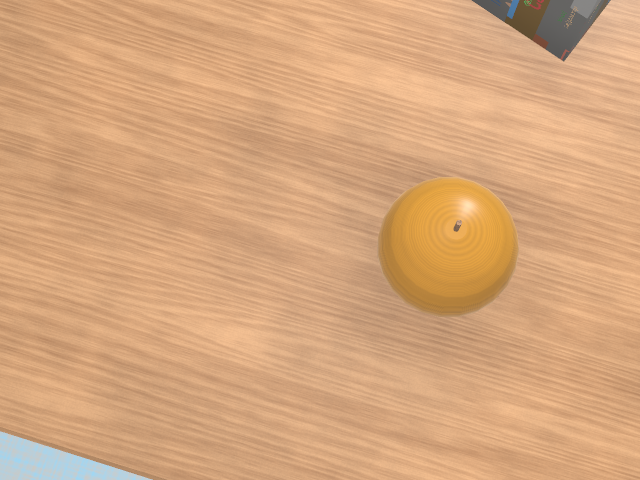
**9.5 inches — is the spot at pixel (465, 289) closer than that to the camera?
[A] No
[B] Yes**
A

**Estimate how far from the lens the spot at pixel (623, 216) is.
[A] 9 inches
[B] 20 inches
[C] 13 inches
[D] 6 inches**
B

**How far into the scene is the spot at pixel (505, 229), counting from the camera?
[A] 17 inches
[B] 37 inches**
A

